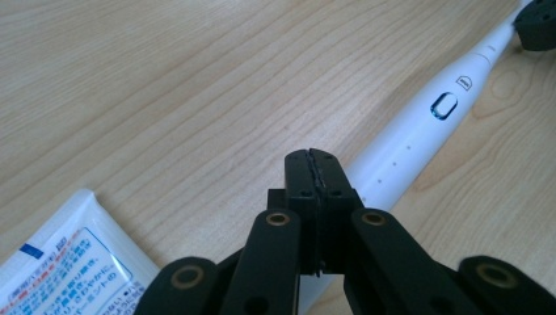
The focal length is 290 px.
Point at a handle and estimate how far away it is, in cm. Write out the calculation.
Position in the image: (418, 124)
Edge pixels: (425, 85), (463, 117)
Size in the image = √((463 − 425)² + (117 − 85)²) = 50 px
Actual size ≈ 2.2 cm
Depth = focal length × actual size / size in the image = 290 × 2.2 / 50 = 12.8 cm
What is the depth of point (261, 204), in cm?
13.0
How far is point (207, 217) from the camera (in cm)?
12.7
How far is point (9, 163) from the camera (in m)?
0.13
